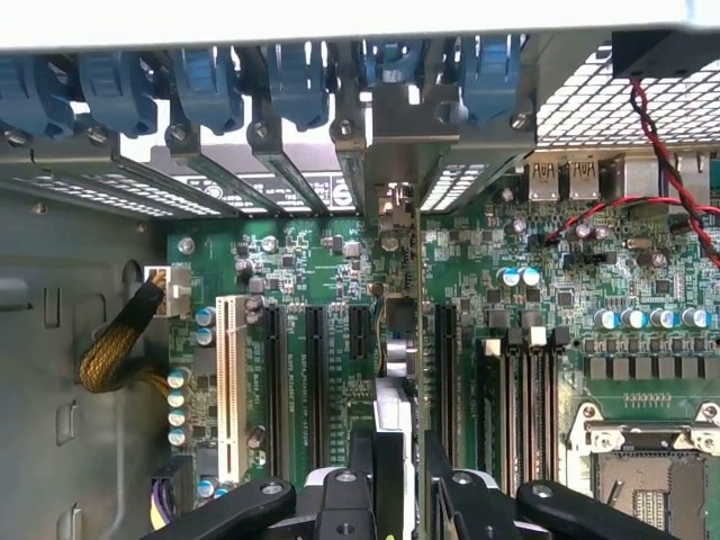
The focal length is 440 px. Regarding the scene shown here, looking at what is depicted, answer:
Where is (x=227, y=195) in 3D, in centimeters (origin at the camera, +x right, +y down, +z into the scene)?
(-4.9, -3.0, 16.7)

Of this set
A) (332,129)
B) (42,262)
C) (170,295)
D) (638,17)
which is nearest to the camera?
(638,17)

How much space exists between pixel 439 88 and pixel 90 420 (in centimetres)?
17.5

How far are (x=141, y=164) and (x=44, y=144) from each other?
0.02 metres

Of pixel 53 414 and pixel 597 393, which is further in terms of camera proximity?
pixel 597 393

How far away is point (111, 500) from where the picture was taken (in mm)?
185

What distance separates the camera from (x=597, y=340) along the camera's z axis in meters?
0.21

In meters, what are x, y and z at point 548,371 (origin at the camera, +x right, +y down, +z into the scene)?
(0.089, 0.045, 0.207)

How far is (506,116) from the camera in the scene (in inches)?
4.12

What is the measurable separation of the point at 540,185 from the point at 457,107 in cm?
10.9

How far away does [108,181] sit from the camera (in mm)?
133

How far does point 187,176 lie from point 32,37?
0.07 metres

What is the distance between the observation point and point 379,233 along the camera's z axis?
214 millimetres

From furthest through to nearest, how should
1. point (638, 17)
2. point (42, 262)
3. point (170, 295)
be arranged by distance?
point (170, 295) → point (42, 262) → point (638, 17)

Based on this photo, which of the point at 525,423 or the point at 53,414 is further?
the point at 525,423

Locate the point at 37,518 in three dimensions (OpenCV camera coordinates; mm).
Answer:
(-107, 81, 146)

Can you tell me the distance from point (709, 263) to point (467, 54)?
0.622ft

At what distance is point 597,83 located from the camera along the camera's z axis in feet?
0.40

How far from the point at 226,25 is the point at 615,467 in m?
0.24

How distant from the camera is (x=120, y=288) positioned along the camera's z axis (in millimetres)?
196

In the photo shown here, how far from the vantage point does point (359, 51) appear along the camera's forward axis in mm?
100

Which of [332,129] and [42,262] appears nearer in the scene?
[332,129]

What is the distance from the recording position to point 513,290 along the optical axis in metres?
0.21
